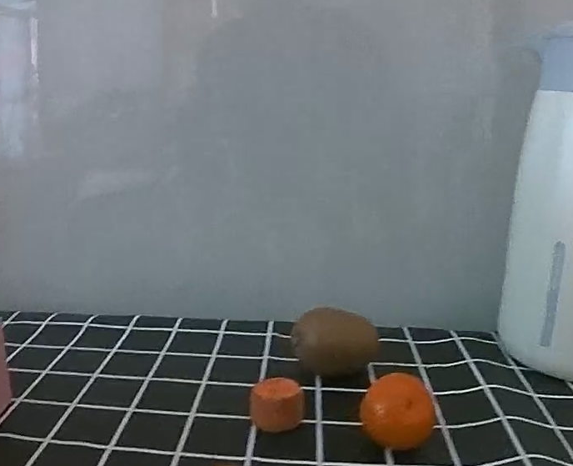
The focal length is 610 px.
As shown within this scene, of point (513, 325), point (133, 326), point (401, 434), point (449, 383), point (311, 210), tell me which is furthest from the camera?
point (311, 210)

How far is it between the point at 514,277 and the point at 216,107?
0.283 meters

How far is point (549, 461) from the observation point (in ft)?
1.025

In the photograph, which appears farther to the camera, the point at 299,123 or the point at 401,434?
the point at 299,123

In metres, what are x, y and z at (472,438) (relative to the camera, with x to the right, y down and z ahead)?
(0.113, 0.117, 0.344)

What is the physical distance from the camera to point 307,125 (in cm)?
53.5

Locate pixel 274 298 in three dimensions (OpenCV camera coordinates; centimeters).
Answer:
(-1.1, 5.9, 55.7)

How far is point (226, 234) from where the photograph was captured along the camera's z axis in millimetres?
553

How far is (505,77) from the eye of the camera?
0.516m

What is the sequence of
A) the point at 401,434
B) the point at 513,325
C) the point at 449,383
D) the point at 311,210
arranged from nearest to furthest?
1. the point at 401,434
2. the point at 449,383
3. the point at 513,325
4. the point at 311,210

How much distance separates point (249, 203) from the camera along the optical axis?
1.796 ft

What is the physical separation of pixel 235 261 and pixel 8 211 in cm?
22.6

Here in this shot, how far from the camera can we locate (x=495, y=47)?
1.683ft

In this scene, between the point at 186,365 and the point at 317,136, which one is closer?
the point at 186,365

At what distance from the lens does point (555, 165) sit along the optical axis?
42.1cm

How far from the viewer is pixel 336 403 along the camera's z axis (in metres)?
0.387

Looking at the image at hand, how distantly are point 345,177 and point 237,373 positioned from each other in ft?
0.669

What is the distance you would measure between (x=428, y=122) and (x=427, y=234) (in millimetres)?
98

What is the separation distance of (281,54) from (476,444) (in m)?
0.352

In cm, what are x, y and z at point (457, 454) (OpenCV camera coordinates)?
(9.9, 12.1, 32.7)

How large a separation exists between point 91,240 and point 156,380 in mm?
201

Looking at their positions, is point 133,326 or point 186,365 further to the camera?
point 133,326

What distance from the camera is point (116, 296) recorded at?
566 mm
